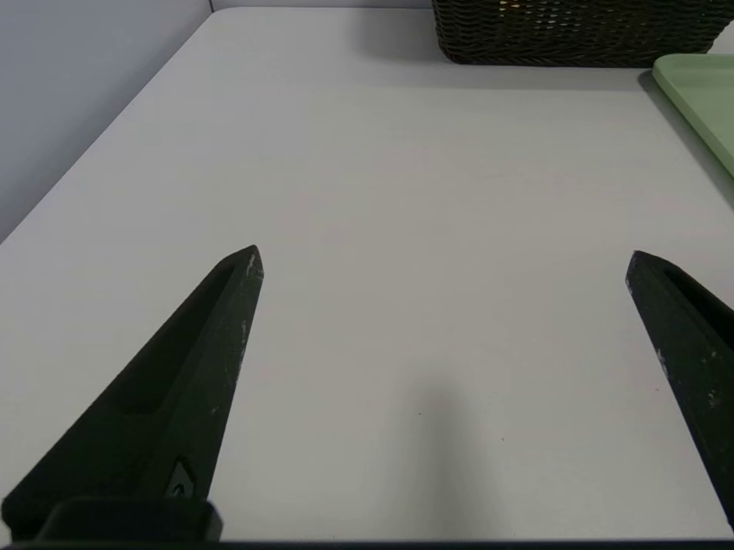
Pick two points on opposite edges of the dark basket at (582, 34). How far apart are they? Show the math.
Real size ≈ 23.8 cm
Edge pixels: (436, 34), (719, 34)
Size in the image = 719 - 436 = 283 px
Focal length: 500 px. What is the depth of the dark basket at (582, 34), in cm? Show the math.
Distance = focal length × real size / size in the image = 500 × 23.8 / 283 = 42.0 cm
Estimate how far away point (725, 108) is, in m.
0.378
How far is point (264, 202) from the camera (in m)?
0.293
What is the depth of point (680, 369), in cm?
10.0
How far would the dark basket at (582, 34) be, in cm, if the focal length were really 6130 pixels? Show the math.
Distance = focal length × real size / size in the image = 6130 × 23.8 / 283 = 515.5 cm
